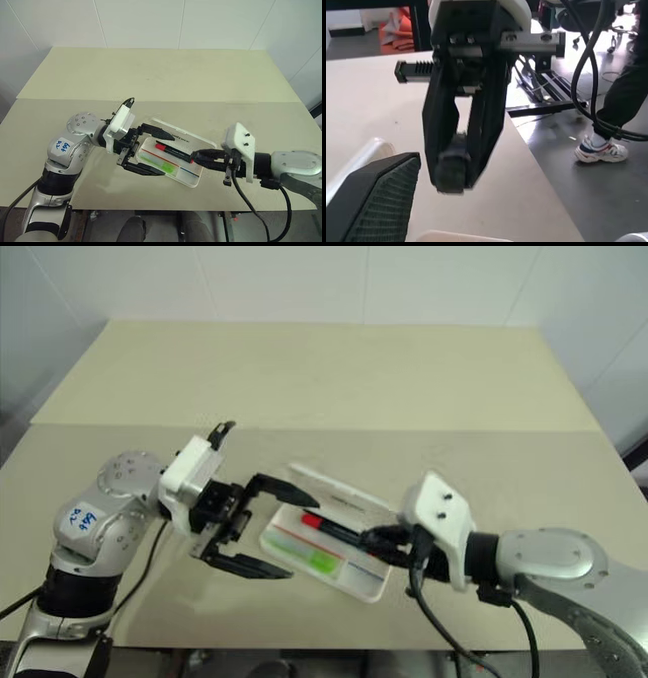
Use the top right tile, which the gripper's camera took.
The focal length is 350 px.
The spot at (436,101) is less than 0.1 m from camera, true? no
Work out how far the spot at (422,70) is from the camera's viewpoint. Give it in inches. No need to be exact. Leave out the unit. 9
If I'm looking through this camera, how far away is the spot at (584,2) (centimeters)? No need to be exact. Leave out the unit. 32
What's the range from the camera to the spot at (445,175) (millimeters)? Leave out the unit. 175
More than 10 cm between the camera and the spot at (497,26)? yes
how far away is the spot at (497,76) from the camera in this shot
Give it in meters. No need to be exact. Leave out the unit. 0.20
